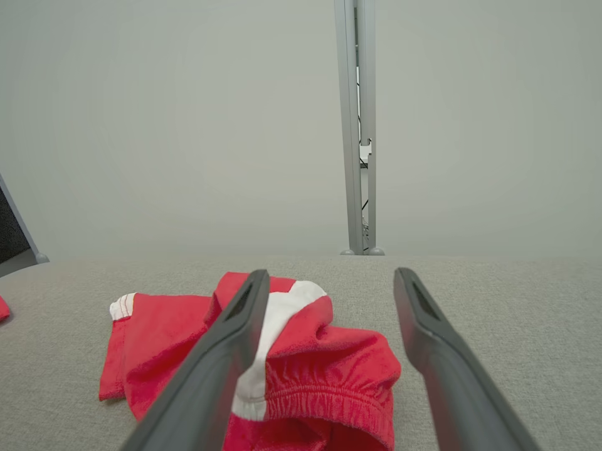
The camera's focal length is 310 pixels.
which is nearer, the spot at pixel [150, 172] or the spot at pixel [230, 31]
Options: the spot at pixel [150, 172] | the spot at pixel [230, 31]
the spot at pixel [230, 31]

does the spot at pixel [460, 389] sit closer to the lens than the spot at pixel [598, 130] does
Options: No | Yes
Yes

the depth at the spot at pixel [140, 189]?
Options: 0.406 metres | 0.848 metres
0.848 metres

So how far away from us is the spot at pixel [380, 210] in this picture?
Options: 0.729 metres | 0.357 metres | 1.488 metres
0.729 metres

